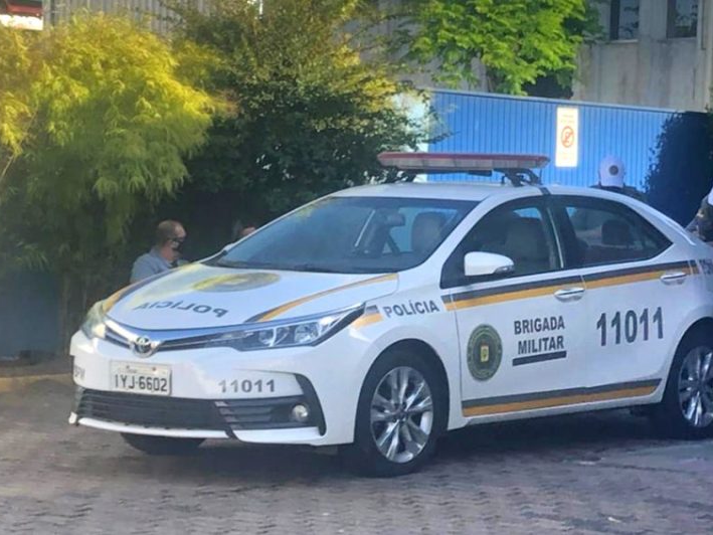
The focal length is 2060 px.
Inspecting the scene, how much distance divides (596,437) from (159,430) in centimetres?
385

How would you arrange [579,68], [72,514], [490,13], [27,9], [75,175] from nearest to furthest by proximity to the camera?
[72,514], [75,175], [27,9], [490,13], [579,68]

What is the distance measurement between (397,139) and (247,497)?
8056 millimetres

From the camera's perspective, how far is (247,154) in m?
17.3

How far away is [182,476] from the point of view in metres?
10.6

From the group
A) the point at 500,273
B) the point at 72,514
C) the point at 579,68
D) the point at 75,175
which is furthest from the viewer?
the point at 579,68

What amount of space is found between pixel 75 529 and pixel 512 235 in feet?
12.1

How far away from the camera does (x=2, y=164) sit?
48.7 ft

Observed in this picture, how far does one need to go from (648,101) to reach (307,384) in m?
36.8

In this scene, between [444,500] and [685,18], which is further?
[685,18]

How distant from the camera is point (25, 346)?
1657 centimetres

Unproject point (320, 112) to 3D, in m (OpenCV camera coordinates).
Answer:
(-0.30, -1.30, 17.22)

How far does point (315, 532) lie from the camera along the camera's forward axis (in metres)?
8.86

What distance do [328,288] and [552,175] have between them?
656 inches

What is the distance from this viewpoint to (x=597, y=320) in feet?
38.5

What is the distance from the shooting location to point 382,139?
17407 mm

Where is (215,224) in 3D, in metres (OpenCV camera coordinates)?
(-1.24, -0.38, 18.09)

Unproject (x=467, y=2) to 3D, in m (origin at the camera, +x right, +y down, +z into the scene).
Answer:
(1.86, -4.45, 34.53)

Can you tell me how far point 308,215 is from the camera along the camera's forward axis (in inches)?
475

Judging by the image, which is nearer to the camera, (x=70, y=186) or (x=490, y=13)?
(x=70, y=186)

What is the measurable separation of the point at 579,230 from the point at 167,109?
4.37 metres

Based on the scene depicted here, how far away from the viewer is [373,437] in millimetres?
10203
